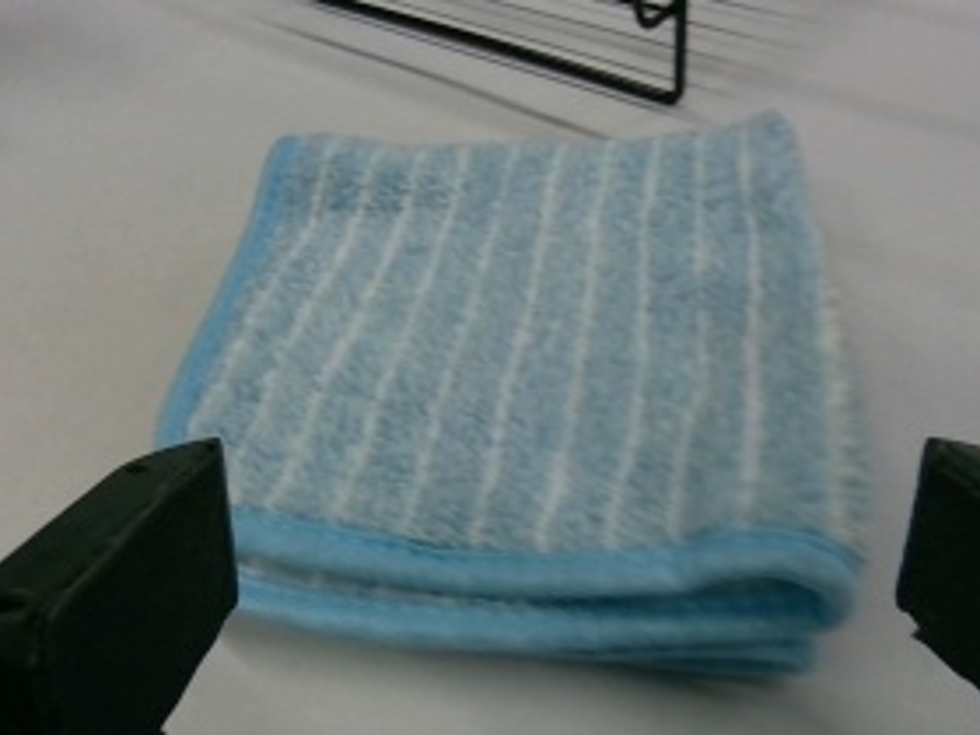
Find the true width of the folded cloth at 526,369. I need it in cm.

I'd put it at 14.8 centimetres.

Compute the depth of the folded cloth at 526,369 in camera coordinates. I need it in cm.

Its depth is about 17.1 centimetres.

